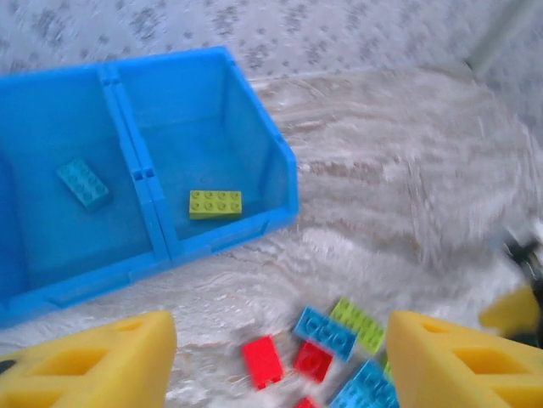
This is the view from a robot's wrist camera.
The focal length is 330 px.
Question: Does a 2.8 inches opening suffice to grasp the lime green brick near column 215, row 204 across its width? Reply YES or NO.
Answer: YES

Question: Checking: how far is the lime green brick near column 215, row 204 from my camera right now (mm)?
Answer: 415 millimeters

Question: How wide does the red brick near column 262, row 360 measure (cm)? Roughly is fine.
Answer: 3 centimeters

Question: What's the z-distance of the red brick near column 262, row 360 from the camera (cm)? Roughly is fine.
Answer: 32 centimeters

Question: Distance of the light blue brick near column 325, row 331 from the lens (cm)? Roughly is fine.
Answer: 36 centimeters

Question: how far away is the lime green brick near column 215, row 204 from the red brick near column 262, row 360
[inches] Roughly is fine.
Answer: 7 inches

